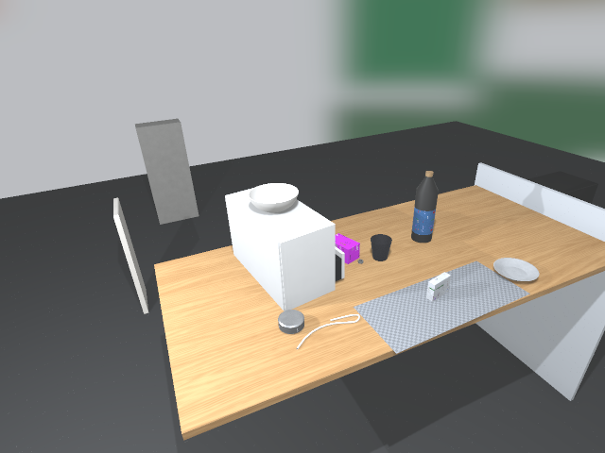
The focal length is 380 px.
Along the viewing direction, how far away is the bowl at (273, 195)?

1.45 m.

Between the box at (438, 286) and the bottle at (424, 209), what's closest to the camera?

The box.

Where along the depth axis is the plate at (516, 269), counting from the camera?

1.46 m.

